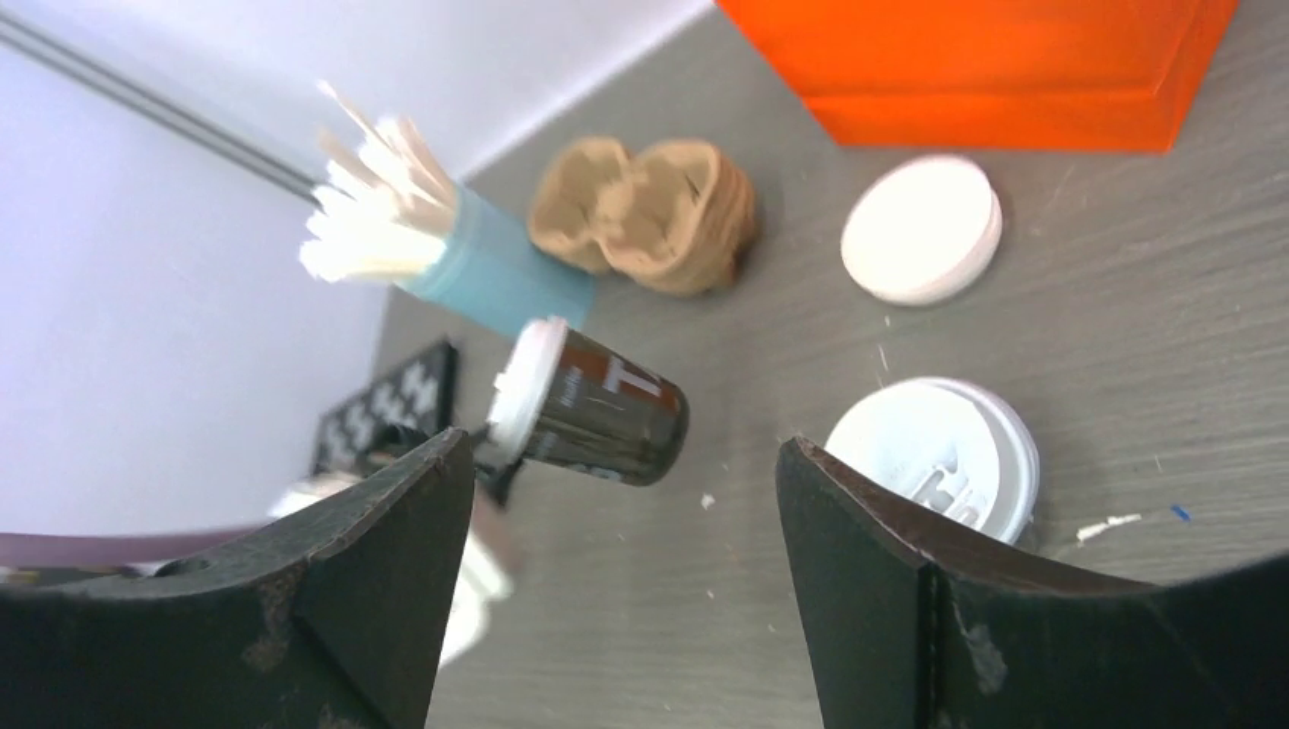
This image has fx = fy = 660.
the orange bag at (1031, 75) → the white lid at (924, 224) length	9 centimetres
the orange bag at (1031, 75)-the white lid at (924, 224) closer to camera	the orange bag
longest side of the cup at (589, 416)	11 centimetres
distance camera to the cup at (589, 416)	35 centimetres
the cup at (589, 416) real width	7 centimetres
